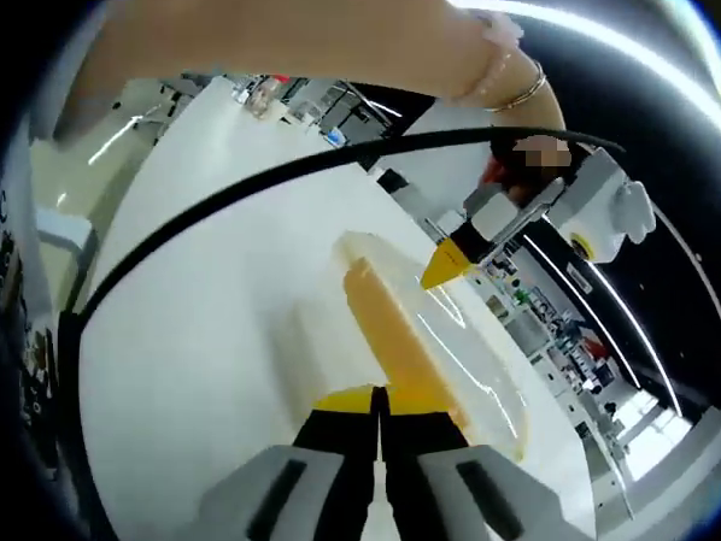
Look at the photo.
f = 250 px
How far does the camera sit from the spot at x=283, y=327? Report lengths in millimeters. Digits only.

153

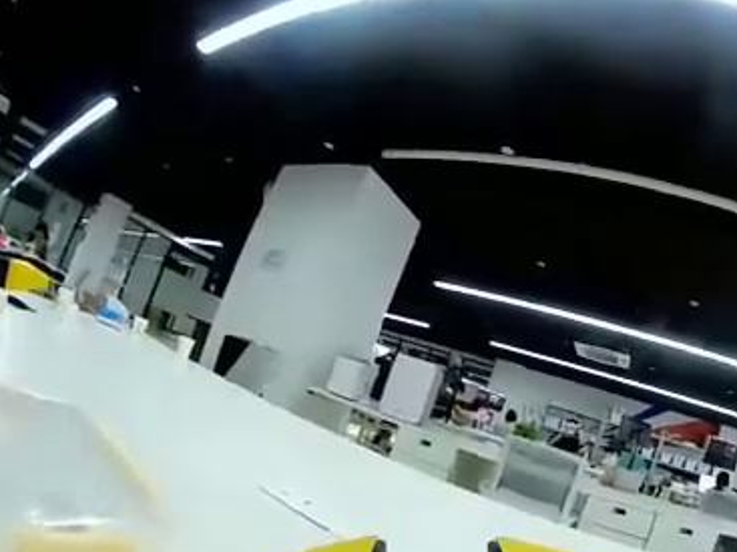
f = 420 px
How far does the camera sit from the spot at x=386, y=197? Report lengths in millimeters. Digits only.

3718

